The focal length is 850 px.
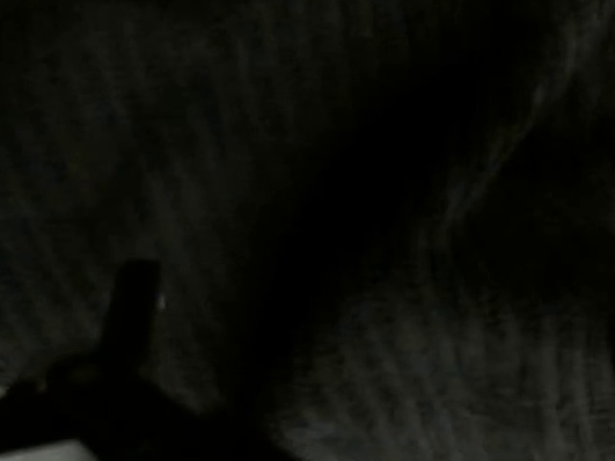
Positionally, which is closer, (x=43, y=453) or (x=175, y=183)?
(x=43, y=453)

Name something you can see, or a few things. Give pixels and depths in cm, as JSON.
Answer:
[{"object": "black ribbed cloth", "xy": [213, 125], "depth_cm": 16.1}]

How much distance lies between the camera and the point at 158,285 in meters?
0.142

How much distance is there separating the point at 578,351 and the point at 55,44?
112 mm

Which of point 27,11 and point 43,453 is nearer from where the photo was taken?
point 43,453

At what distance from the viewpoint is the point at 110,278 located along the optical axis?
0.559ft

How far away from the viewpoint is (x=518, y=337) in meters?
0.163

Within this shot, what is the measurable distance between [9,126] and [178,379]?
2.64 inches

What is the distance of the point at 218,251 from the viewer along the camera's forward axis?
0.571 ft

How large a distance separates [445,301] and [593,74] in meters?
0.051

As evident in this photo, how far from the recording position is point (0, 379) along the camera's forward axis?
0.184 meters

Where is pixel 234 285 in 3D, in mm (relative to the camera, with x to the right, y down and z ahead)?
(-16, 12, 178)

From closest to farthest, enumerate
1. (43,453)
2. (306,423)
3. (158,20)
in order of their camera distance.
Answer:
(43,453) < (158,20) < (306,423)

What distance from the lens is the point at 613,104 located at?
164mm

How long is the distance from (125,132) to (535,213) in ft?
0.253

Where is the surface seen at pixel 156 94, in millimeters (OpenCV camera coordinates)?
(-28, -25, 155)

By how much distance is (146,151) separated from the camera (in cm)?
16.0

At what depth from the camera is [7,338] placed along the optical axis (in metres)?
0.173
